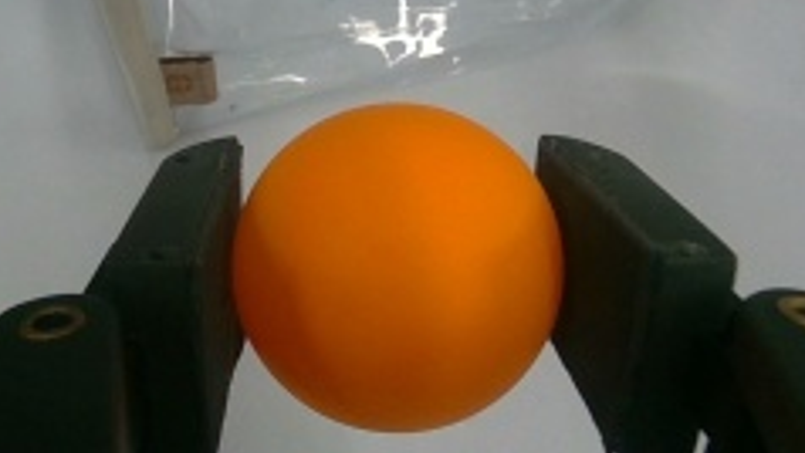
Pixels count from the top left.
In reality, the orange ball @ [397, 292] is four centimetres wide.
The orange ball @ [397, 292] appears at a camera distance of eight centimetres.
